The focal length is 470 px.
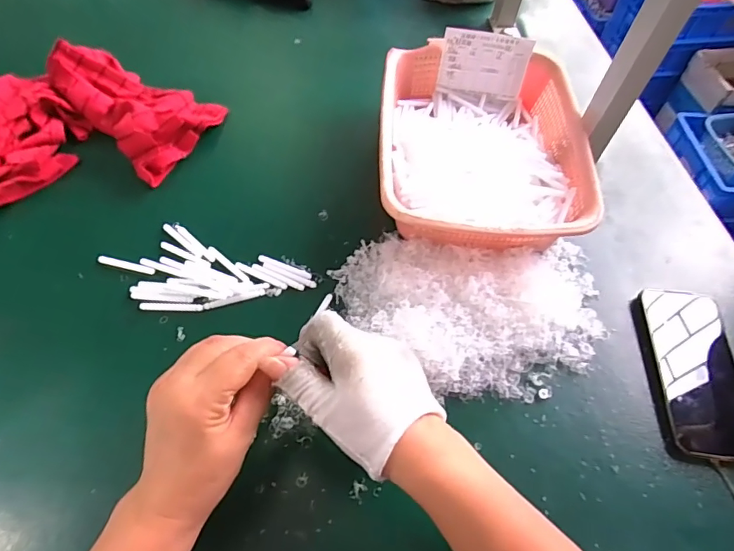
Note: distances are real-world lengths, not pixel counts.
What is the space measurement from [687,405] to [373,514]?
0.983 feet

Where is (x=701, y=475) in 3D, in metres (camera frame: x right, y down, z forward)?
(0.279, 0.167, 0.395)

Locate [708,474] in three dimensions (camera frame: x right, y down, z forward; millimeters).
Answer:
(286, 167, 396)

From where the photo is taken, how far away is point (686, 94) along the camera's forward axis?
4.344 feet

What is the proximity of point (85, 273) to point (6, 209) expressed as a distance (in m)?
0.141

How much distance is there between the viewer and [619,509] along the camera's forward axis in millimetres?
379

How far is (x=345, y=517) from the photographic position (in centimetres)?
36.7

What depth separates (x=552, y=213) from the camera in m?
0.485

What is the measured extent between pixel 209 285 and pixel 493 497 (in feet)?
1.042

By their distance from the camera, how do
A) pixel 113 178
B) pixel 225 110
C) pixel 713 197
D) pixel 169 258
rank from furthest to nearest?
pixel 713 197
pixel 225 110
pixel 113 178
pixel 169 258

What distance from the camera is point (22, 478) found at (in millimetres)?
371

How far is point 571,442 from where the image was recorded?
40.7 cm

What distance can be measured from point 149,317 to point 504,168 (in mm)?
401

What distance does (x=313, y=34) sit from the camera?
72.0 centimetres

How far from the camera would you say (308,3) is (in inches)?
29.27

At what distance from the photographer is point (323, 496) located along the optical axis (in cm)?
37.5

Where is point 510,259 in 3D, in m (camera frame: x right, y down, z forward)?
(0.142, -0.015, 0.468)

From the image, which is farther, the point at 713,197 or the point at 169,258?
the point at 713,197

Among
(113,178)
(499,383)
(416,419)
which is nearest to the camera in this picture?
(416,419)

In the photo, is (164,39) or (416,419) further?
(164,39)

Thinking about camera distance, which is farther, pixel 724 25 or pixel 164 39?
pixel 724 25

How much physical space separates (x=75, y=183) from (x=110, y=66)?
17.4 cm

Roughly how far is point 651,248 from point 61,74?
70.9cm
